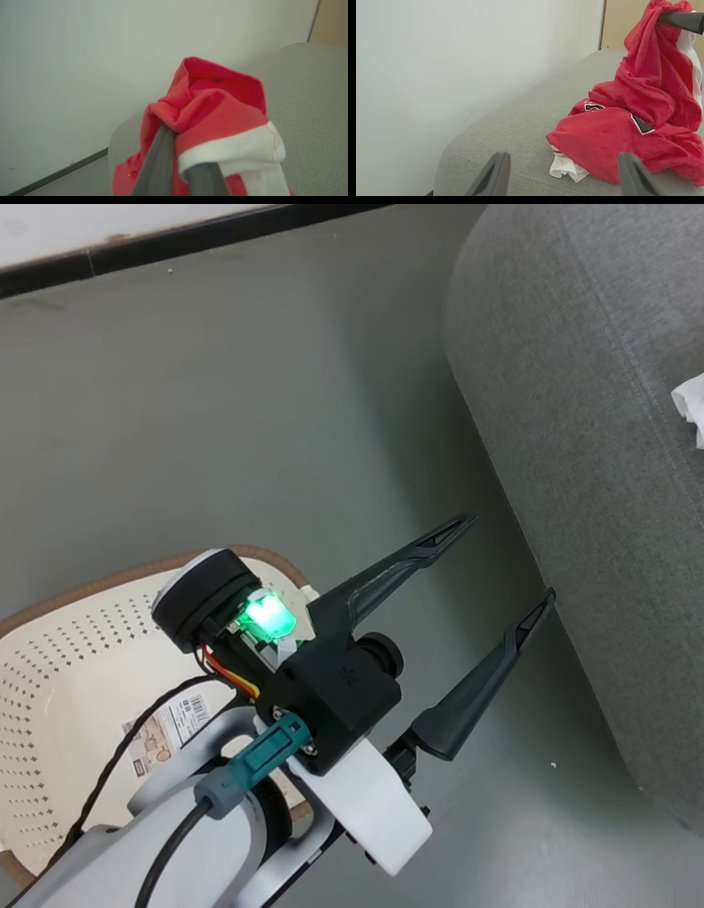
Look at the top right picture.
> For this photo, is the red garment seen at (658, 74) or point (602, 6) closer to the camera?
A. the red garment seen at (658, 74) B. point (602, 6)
A
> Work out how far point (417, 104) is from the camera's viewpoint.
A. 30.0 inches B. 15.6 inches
A
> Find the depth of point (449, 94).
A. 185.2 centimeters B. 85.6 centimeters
B
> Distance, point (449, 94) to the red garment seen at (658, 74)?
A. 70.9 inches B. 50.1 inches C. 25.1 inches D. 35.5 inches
C
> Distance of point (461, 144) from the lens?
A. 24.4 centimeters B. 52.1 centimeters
B
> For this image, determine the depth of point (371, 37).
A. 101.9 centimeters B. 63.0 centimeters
B
